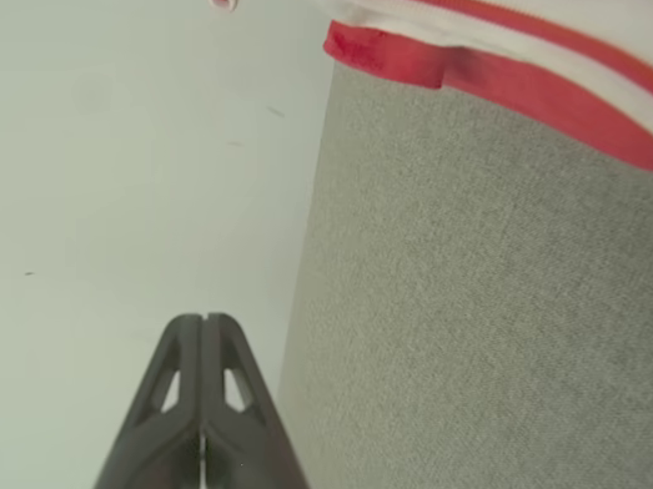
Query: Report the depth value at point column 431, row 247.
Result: 25.6 centimeters
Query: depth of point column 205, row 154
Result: 55.7 centimeters
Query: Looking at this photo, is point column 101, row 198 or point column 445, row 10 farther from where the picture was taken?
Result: point column 101, row 198
